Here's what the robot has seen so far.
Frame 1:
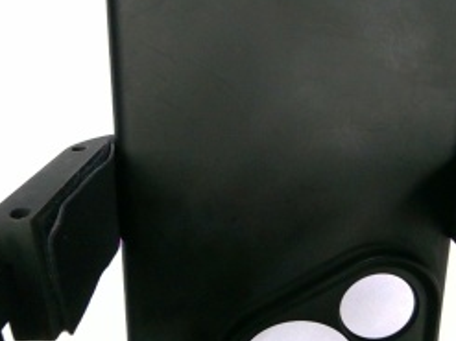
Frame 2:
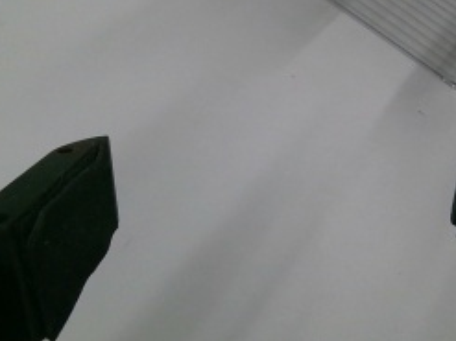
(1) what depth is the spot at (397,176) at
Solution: 238 millimetres.
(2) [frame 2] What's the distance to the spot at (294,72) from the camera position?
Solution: 262 millimetres.
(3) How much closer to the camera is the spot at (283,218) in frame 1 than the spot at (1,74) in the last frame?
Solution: 155 millimetres.
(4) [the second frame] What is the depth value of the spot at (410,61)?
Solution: 279 millimetres.
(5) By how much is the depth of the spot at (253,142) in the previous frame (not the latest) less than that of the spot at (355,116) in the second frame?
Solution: 175 millimetres.
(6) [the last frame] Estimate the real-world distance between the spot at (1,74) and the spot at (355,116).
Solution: 212 millimetres.
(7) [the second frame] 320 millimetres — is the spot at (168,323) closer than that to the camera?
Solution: Yep.
